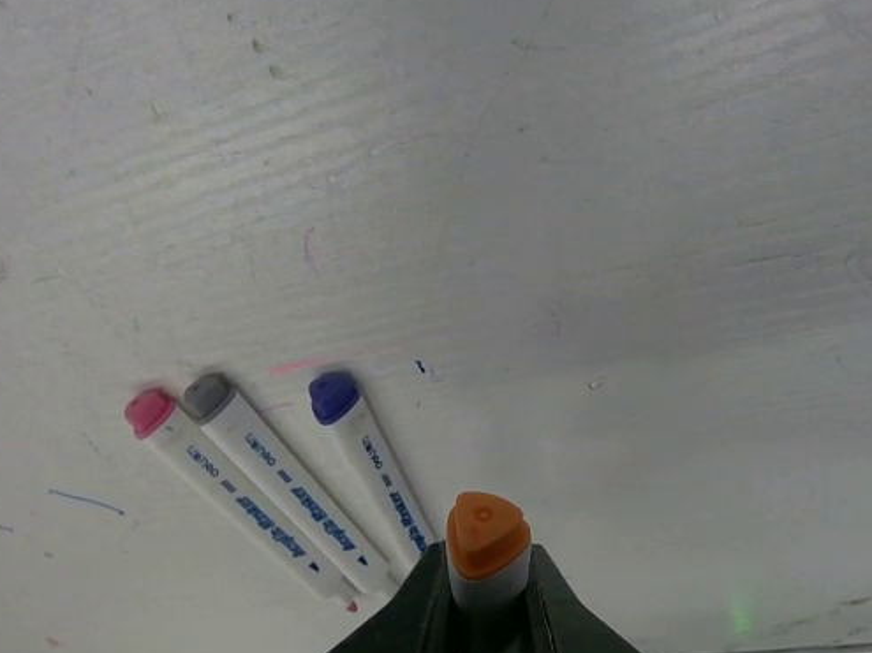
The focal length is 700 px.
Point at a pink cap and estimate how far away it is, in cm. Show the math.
Location: (154, 405)
Edges: (132, 426), (166, 392)
Apparent size = √((166 - 132)² + (426 - 392)²) = 48 px
True size ≈ 1.2 cm
Depth = focal length · true size / apparent size = 700 · 1.2 / 48 = 17.5 cm
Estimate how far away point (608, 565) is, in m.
0.230
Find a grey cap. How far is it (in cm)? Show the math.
Location: (208, 393)
Edges: (189, 414), (224, 379)
Apparent size = √((224 - 189)² + (414 - 379)²) = 49 px
True size ≈ 1.2 cm
Depth = focal length · true size / apparent size = 700 · 1.2 / 49 = 17.1 cm
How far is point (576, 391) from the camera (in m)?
0.175
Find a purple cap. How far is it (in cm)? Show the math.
Location: (333, 393)
Edges: (312, 407), (356, 384)
Apparent size = √((356 - 312)² + (407 - 384)²) = 50 px
True size ≈ 1.2 cm
Depth = focal length · true size / apparent size = 700 · 1.2 / 50 = 16.8 cm
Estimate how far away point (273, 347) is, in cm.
17.3
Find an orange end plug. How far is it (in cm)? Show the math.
Location: (487, 528)
Edges: (465, 494), (502, 568)
Apparent size = √((502 - 465)² + (568 - 494)²) = 83 px
True size ≈ 1.3 cm
Depth = focal length · true size / apparent size = 700 · 1.3 / 83 = 11.0 cm
